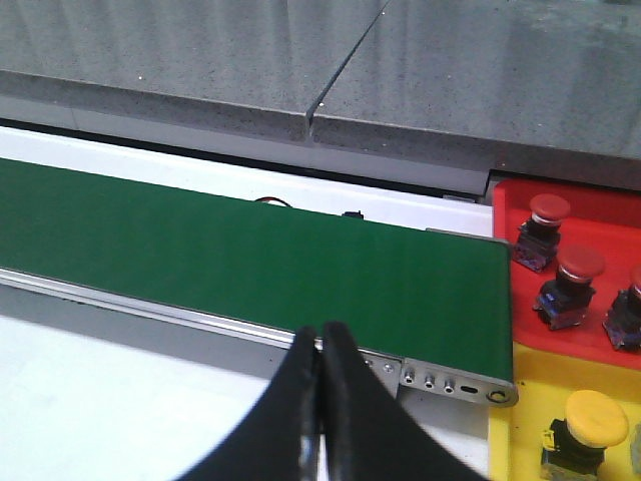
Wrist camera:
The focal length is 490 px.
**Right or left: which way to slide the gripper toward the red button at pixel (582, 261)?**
Right.

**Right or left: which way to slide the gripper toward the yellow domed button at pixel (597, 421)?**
Right.

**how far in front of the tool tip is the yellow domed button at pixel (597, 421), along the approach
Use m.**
0.155 metres.

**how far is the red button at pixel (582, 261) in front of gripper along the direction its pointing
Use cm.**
29.1 centimetres.

